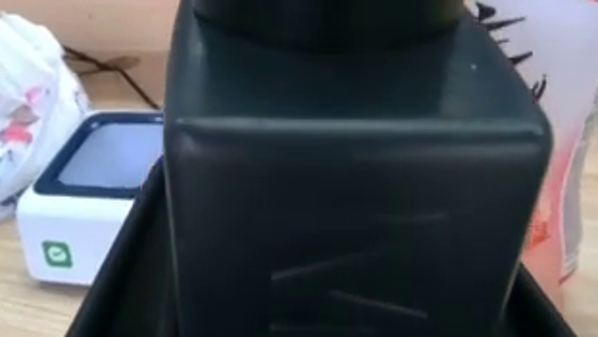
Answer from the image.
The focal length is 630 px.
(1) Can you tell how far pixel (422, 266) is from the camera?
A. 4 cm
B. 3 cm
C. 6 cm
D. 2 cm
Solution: C.
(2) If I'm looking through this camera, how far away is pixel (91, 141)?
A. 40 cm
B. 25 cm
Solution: A.
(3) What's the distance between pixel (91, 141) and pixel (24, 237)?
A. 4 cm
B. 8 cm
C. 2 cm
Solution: B.
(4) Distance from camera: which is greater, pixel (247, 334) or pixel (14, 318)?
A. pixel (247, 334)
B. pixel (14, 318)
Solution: B.
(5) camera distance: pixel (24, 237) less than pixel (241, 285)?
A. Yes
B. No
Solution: B.
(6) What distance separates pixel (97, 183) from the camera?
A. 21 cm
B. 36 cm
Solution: B.
